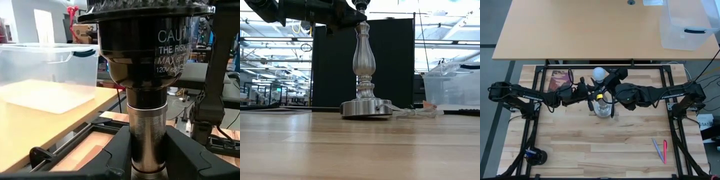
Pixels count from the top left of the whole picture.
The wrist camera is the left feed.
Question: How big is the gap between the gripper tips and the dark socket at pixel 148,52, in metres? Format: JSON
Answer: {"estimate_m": 0.054}

